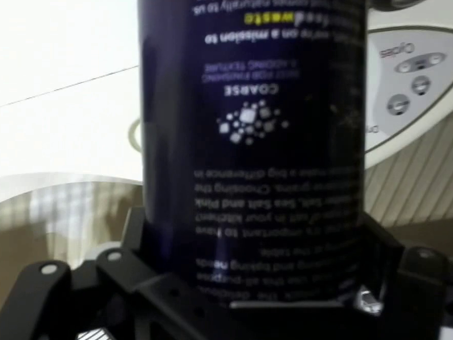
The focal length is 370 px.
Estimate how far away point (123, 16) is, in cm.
31.6
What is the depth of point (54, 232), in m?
0.785
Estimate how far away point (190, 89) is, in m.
0.109
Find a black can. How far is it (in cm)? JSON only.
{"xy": [254, 138], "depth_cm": 10.4}
